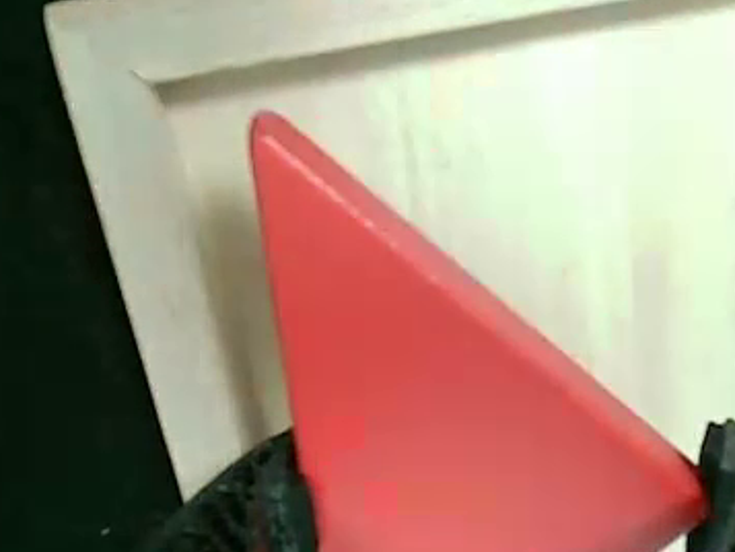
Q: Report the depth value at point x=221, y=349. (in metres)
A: Roughly 0.131 m
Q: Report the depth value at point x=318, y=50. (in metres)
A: Roughly 0.122 m
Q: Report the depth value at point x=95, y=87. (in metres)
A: Roughly 0.121 m
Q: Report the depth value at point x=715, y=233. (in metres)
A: Roughly 0.133 m
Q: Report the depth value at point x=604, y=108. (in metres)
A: Roughly 0.127 m
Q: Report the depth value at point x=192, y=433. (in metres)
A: Roughly 0.133 m
